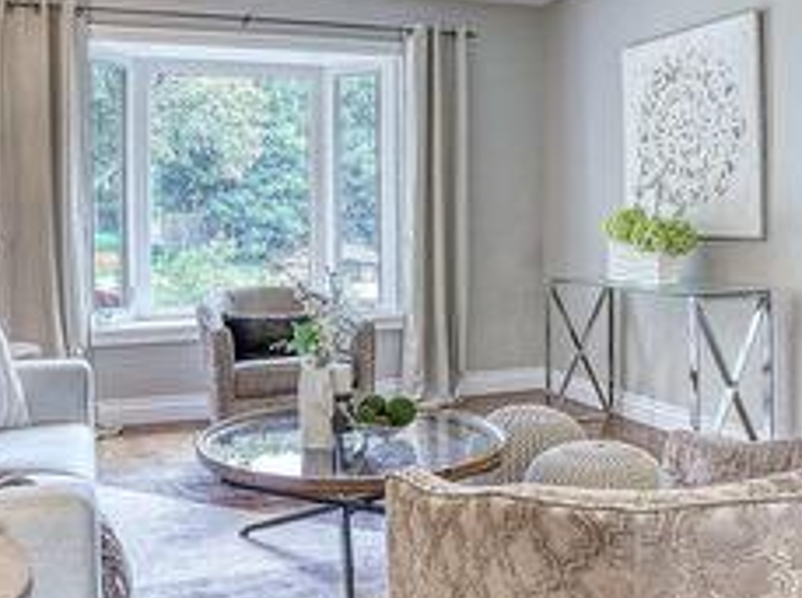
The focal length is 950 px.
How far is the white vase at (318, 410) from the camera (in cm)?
289.8
